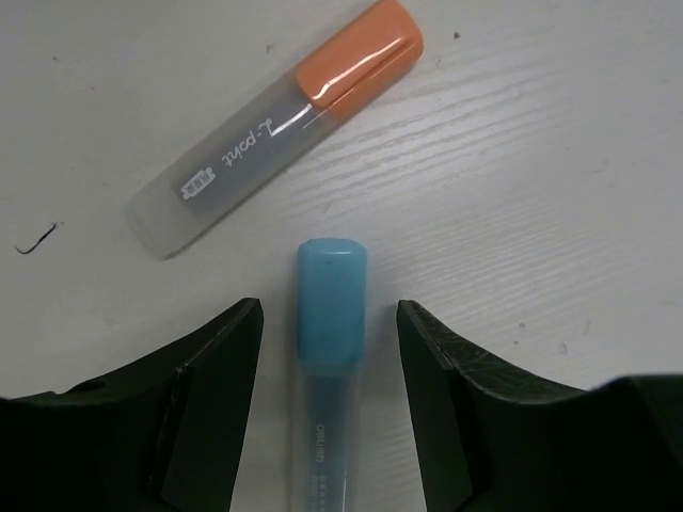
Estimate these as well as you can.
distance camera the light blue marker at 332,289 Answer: 137mm
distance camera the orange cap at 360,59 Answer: 134mm
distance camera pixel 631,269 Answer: 158mm
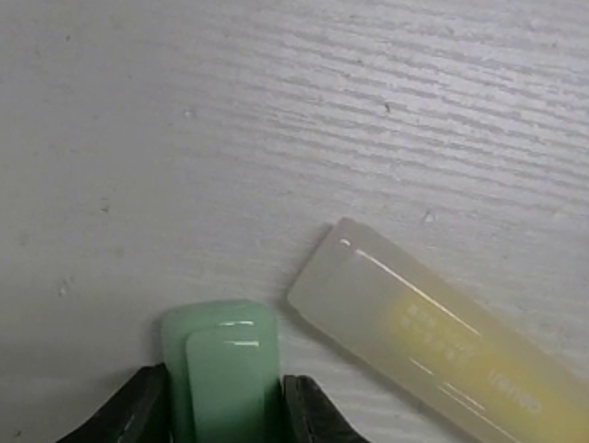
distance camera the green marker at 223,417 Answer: 136mm
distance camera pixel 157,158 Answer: 150mm
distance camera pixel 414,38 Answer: 158mm
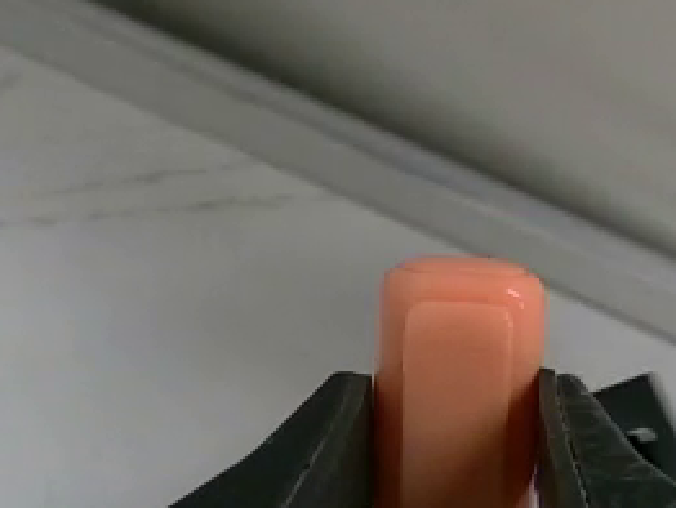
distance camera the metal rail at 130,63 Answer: 480mm
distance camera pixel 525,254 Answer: 462mm
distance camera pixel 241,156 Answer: 457mm
